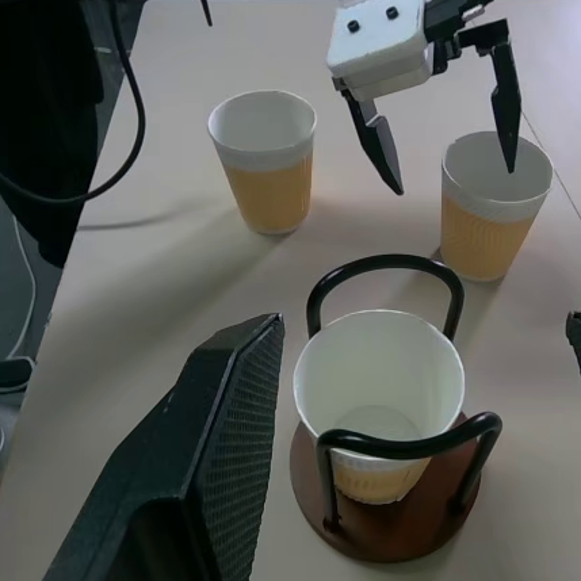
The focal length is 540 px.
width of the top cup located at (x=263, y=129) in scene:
6.2 centimeters
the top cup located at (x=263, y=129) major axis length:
10.2 centimeters
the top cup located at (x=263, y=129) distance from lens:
40.2 centimeters
